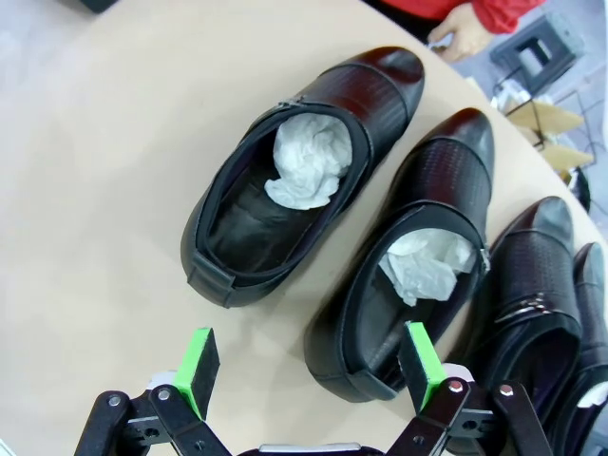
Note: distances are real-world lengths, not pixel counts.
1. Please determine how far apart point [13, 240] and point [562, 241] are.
20.4 inches
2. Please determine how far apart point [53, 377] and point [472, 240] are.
13.4 inches
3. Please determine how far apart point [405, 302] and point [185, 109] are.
9.4 inches
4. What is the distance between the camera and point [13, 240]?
9.1 inches
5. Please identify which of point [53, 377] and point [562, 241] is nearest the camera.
Point [53, 377]
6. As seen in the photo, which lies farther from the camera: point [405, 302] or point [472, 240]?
Point [405, 302]
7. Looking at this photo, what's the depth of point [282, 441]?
9.7 inches
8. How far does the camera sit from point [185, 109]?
10.8 inches
